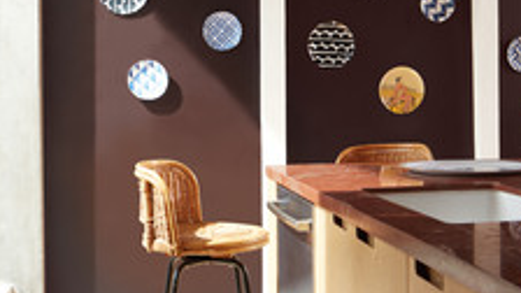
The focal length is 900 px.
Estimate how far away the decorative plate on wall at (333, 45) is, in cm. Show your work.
Opposite edges: (306, 45), (355, 45)
Real span ≈ 28.7 cm
Apparent span = 355 − 306 = 49 px
Depth = focal length × real span / apparent span = 900 × 28.7 / 49 = 527.1 cm
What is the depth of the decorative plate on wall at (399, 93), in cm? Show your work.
Opposite edges: (401, 65), (401, 115)
Real span ≈ 29.5 cm
Apparent span = 115 − 65 = 50 px
Depth = focal length × real span / apparent span = 900 × 29.5 / 50 = 531.0 cm
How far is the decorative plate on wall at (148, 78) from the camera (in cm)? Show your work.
Opposite edges: (126, 80), (169, 80)
Real span ≈ 23.6 cm
Apparent span = 169 − 126 = 43 px
Depth = focal length × real span / apparent span = 900 × 23.6 / 43 = 494.0 cm
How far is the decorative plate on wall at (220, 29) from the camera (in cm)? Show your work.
Opposite edges: (222, 10), (222, 53)
Real span ≈ 23.6 cm
Apparent span = 53 − 10 = 43 px
Depth = focal length × real span / apparent span = 900 × 23.6 / 43 = 494.0 cm
